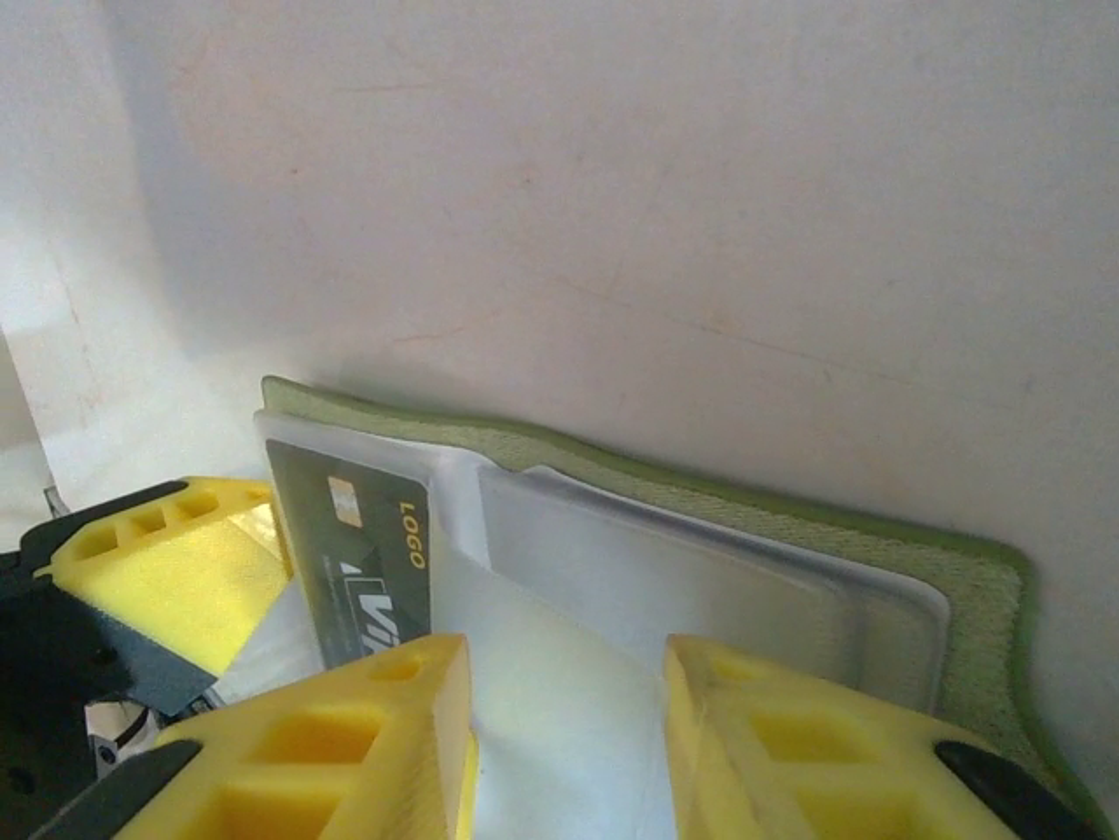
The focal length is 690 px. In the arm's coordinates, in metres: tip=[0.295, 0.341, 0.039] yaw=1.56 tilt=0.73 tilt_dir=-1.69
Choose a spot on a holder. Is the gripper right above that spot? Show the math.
Holder: pixel (787, 517)
Going straight down, the gripper lands at: (653, 597)
Gap right in the picture ≈ 0.018 m
Gap up in the picture ≈ 0.020 m
Picture right, in the arm's axes = (cos(yaw), sin(yaw)) = (cos(1.56), sin(1.56)) = (0.011, 1.000)
Picture up, in the arm's axes = (-sin(yaw), cos(yaw)) = (-1.000, 0.011)
Move = gap right * picture right + gap up * picture up = 0.018 * (0.011, 1.000) + 0.020 * (-1.000, 0.011) = (-0.020, 0.018) m
New position = tip + move = (0.295, 0.341) + (-0.020, 0.018) = (0.275, 0.359) m
Length of the move = sqrt((-0.020)^2 + 0.018^2) = 0.027 m
Lined up (within 0.02 m)? 0.027 >= 0.02, so no
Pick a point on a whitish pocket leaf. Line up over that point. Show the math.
Whitish pocket leaf: pixel (560, 700)
Going straight down, the gripper lands at: (653, 597)
Gap right in the picture ≈ -0.019 m
Gap up in the picture ≈ -0.032 m
Picture right, in the arm's axes = (cos(yaw), sin(yaw)) = (cos(1.56), sin(1.56)) = (0.011, 1.000)
Picture up, in the arm's axes = (-sin(yaw), cos(yaw)) = (-1.000, 0.011)
Move = gap right * picture right + gap up * picture up = -0.019 * (0.011, 1.000) + (-0.032) * (-1.000, 0.011) = (0.032, -0.019) m
New position = tip + move = (0.295, 0.341) + (0.032, -0.019) = (0.327, 0.322) m
Length of the move = sqrt(0.032^2 + (-0.019)^2) = 0.037 m
Lined up before moving (within 0.02 m)? 0.037 >= 0.02, so no
